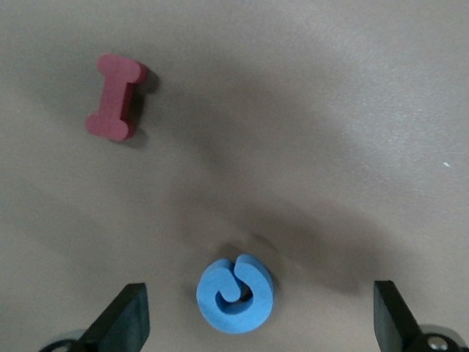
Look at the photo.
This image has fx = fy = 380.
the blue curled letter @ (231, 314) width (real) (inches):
1.2
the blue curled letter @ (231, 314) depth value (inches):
6.0
